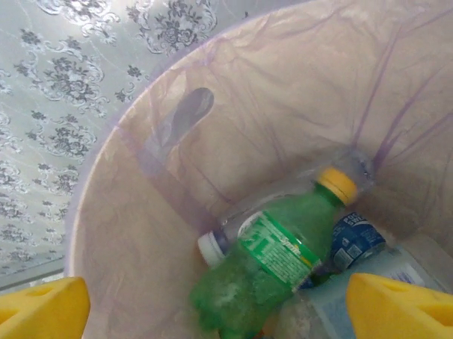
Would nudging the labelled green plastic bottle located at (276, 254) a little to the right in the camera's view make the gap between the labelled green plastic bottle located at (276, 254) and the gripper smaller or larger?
larger
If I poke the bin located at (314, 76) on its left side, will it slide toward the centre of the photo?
no
